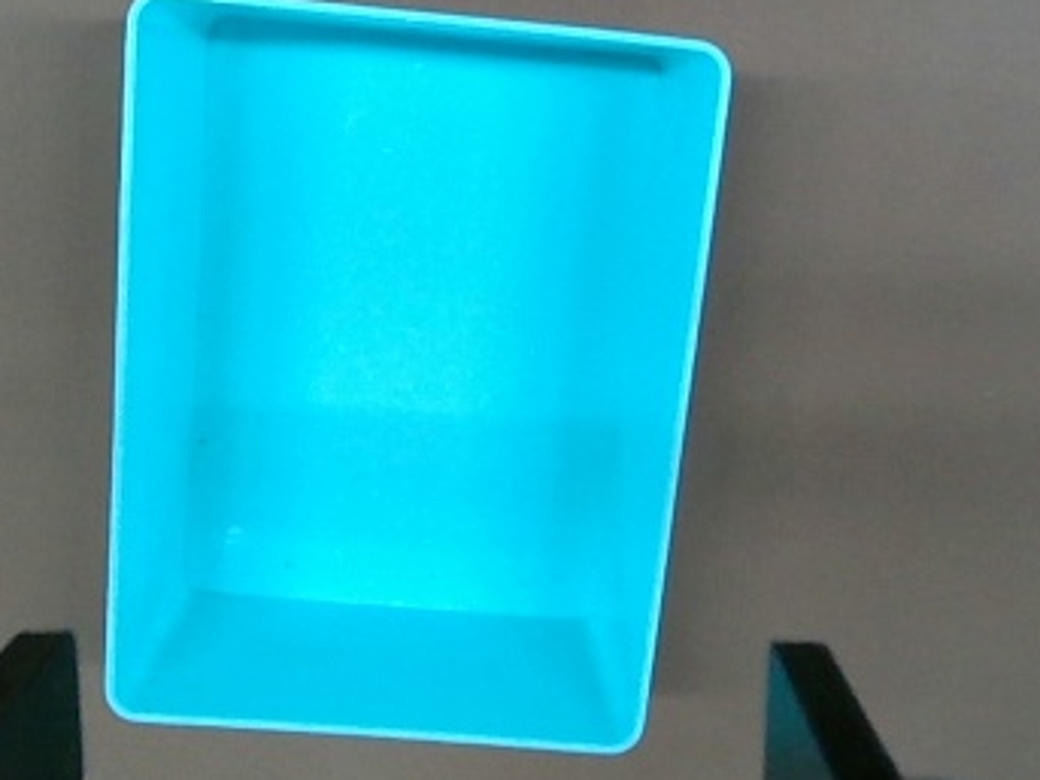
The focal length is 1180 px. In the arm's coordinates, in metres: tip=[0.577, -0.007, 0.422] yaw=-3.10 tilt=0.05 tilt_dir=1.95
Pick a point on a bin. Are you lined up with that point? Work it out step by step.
Bin: at (674, 386)
Going straight down, the gripper lands at: (464, 219)
Gap right in the image ≈ 0.088 m
Gap up in the image ≈ -0.058 m
Image right, in the arm's axes = (cos(yaw), sin(yaw)) = (cos(-3.10), sin(-3.10)) = (-0.999, -0.042)
Image up, in the arm's axes = (-sin(yaw), cos(yaw)) = (0.042, -0.999)
Move = gap right * image right + gap up * image up = 0.088 * (-0.999, -0.042) + (-0.058) * (0.042, -0.999) = (-0.090, 0.054) m
Target = tip + move = (0.577, -0.007) + (-0.090, 0.054) = (0.487, 0.047) m
Length of the move = sqrt((-0.090)^2 + 0.054^2) = 0.105 m
Lined up (within 0.02 m)? 0.105 >= 0.02, so no
